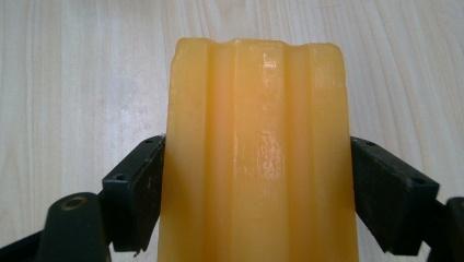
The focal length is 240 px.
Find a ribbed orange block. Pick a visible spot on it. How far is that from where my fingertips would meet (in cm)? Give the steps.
Where the fingertips would meet: pixel (250, 144), depth ≈ 11.2 cm
Ribbed orange block: pixel (258, 200), depth ≈ 7.5 cm
Forward = object depth − fingertip depth = 7.5 − 11.2 = -3.7 cm
Right of the fingertips ≈ 0.0 cm
Down from the fingertips ≈ 1.6 cm
Distance = √(forward² + right² + down²) = √((-3.7)² + 0.0² + 1.6²) = 4.0 cm
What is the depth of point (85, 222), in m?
0.06
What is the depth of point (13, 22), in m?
0.20
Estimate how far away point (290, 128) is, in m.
0.08
